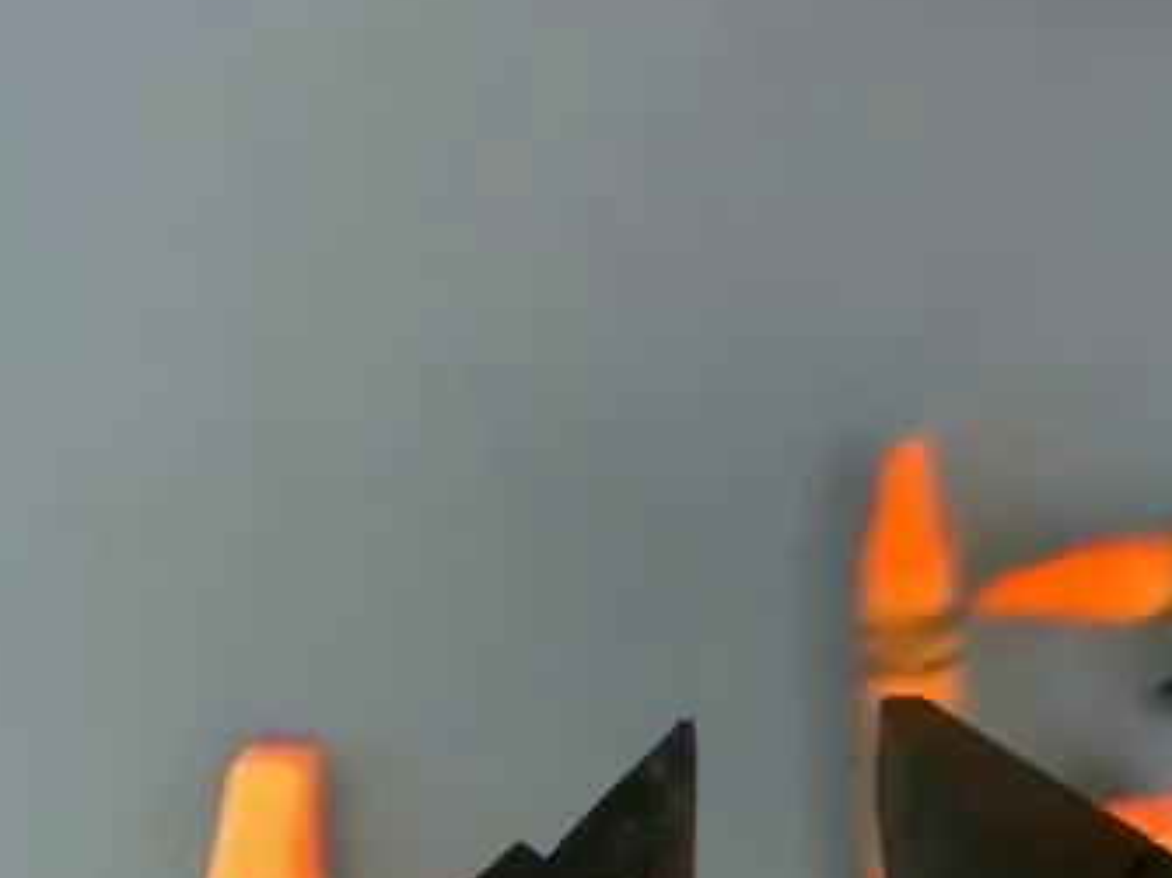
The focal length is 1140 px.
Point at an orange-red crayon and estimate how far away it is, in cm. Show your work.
Position in the image: (267, 862)
Edge pixels: (211, 858), (320, 858)
Span in the image = 320 - 211 = 109 px
True span ≈ 1.2 cm
Depth = focal length · true span / span in the image = 1140 · 1.2 / 109 = 12.6 cm
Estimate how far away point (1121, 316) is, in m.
0.119
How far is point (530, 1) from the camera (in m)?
0.113
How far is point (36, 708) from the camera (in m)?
0.125
